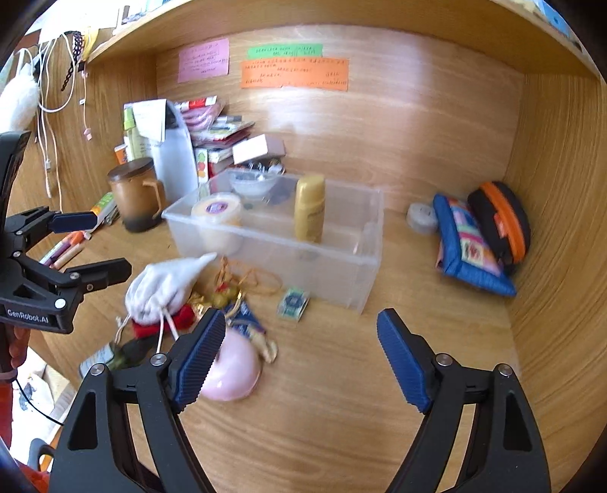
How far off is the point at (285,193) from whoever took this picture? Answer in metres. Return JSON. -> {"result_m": 0.361}
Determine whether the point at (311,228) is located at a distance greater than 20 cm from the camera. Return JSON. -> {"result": true}
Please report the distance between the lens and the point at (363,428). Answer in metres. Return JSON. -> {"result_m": 0.147}
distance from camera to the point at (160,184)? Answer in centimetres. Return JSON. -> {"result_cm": 30.2}
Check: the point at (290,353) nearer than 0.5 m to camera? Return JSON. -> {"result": true}
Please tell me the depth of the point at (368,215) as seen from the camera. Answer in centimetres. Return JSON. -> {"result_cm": 33.8}
